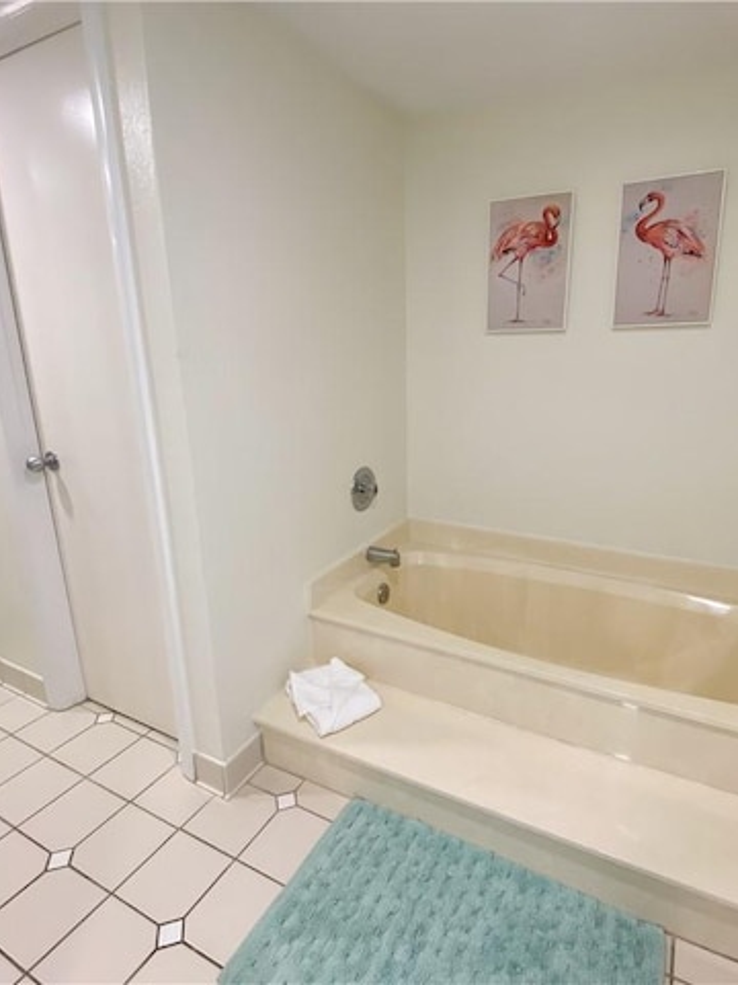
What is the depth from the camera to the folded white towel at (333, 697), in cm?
162.5
